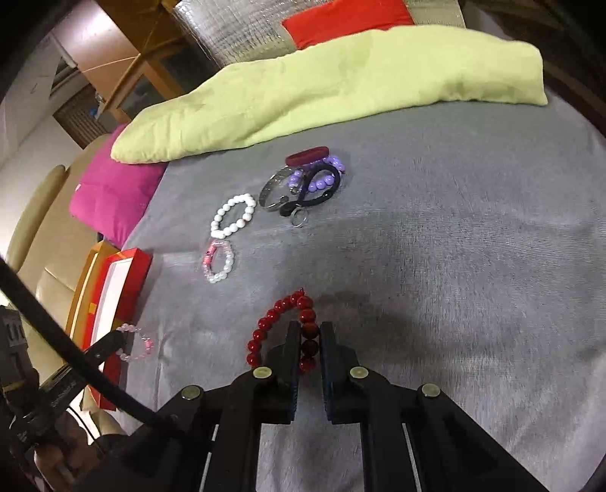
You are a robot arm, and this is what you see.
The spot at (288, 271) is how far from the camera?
186 millimeters
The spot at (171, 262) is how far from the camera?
283 millimeters
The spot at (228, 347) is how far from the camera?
174 millimeters
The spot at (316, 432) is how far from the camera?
116 millimeters
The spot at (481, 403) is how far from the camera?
85 millimeters
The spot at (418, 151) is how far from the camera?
190 millimeters
